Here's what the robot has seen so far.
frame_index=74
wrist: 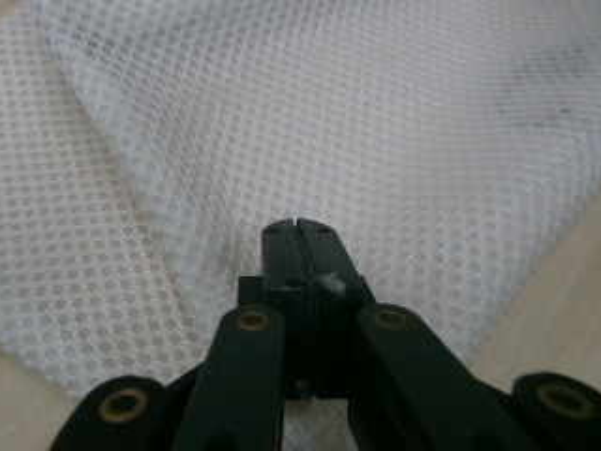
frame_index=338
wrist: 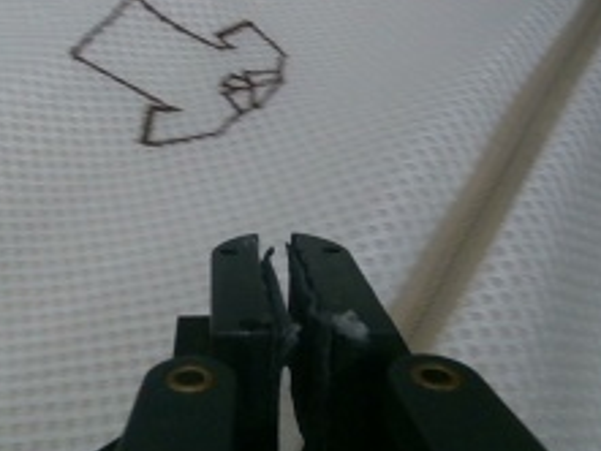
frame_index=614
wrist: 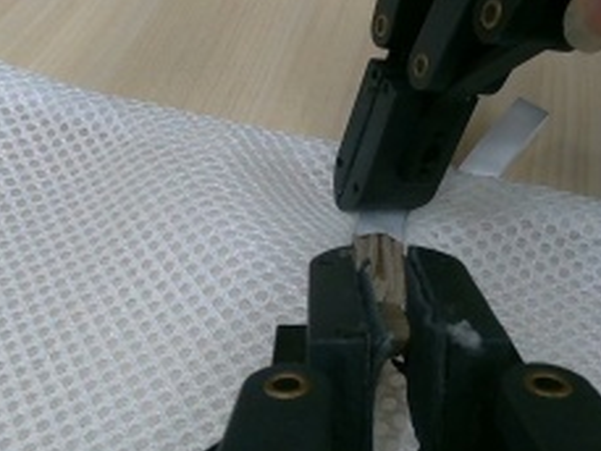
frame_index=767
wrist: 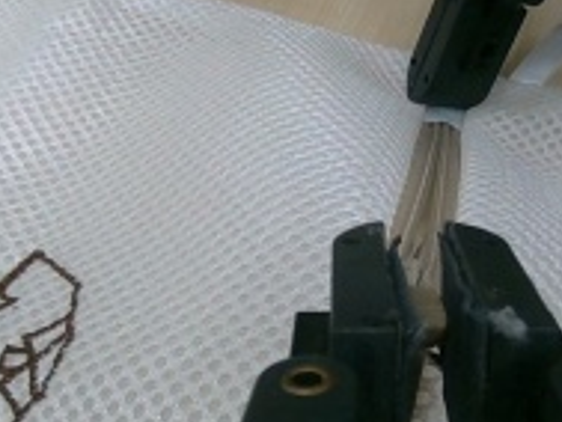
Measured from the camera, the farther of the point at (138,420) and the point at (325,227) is the point at (325,227).
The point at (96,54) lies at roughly 22.8 centimeters from the camera.
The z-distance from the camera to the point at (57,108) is 21.6 centimeters.
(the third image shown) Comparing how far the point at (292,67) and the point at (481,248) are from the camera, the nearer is the point at (481,248).
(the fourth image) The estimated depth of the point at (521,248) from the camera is 17.6 centimeters.
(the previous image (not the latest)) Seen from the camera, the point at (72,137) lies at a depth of 17.2 centimeters.
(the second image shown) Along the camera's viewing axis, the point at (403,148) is 18.9 centimeters out.
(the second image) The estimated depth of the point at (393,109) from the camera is 19.9 centimeters.
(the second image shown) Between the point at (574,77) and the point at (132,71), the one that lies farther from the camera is the point at (574,77).
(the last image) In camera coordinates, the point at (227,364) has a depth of 16.6 centimeters.
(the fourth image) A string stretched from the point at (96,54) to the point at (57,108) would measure 2.4 centimeters.
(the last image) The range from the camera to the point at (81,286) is 18.3 centimeters.
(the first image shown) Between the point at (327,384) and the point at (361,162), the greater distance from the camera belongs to the point at (361,162).
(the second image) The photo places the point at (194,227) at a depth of 16.6 centimeters.
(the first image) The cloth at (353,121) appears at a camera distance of 16.8 centimeters.
